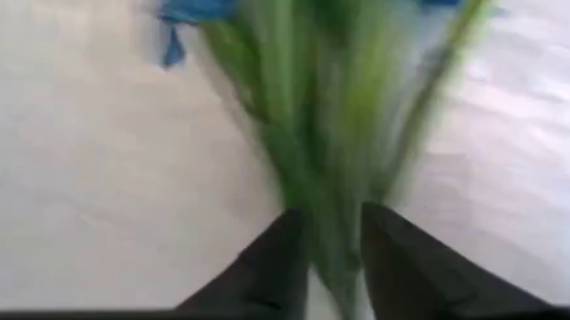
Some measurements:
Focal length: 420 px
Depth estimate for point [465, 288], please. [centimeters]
6.1 centimeters
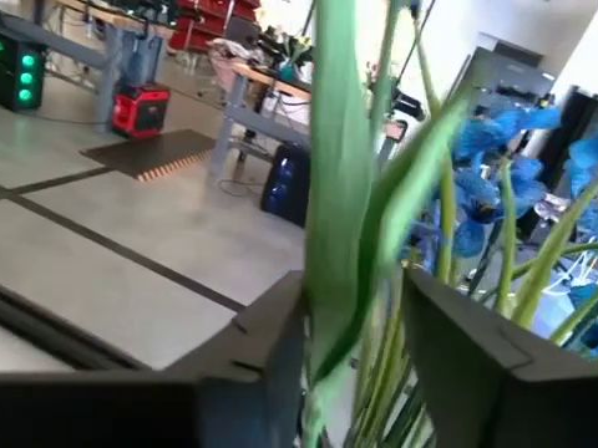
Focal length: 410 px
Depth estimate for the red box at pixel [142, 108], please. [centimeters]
317.3 centimeters
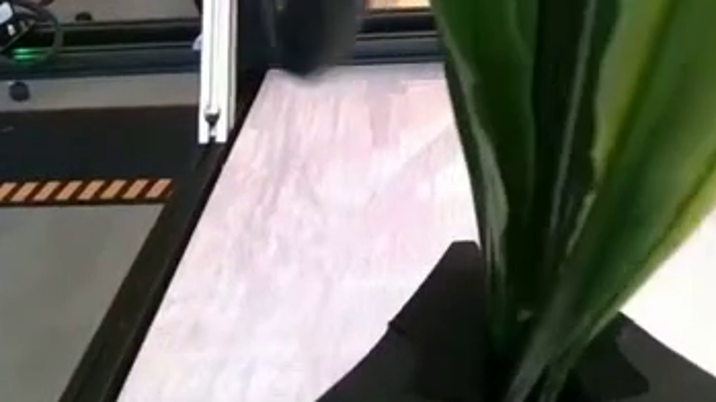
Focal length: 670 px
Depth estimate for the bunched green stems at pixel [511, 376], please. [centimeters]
7.6 centimeters
